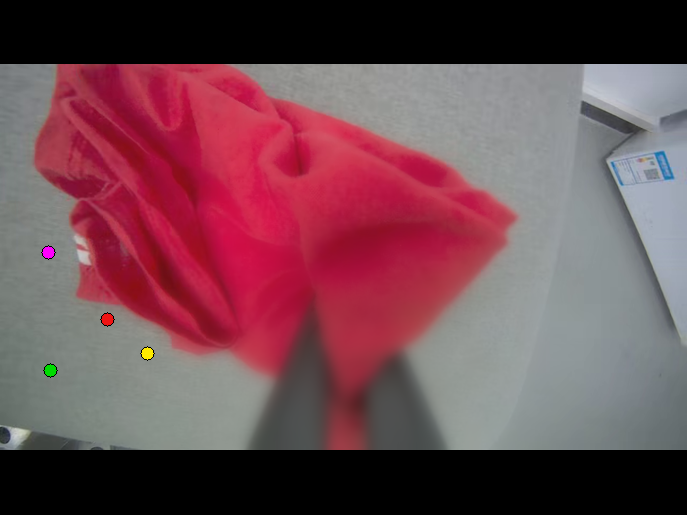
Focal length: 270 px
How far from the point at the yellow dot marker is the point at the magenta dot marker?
Around 9 centimeters
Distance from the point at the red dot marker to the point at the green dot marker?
Around 6 centimeters
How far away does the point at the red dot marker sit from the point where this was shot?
Around 18 centimeters
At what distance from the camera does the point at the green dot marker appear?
Around 18 centimeters
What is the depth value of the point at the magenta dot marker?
Around 17 centimeters
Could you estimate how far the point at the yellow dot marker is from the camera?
Around 18 centimeters
